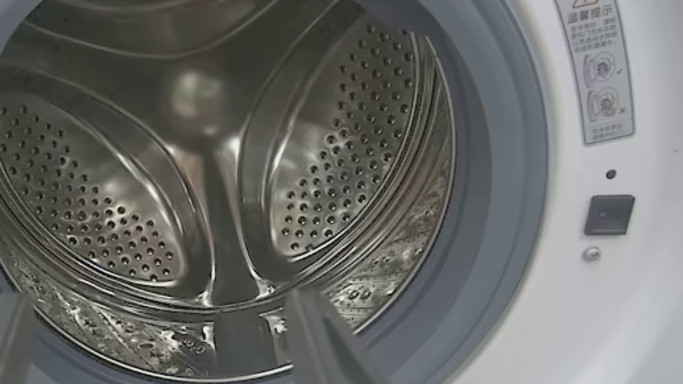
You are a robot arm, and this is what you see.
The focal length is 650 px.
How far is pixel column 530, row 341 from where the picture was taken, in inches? 16.2
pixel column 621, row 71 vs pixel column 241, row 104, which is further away pixel column 241, row 104
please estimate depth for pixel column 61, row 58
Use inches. 25.6
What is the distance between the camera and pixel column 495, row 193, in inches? 14.7
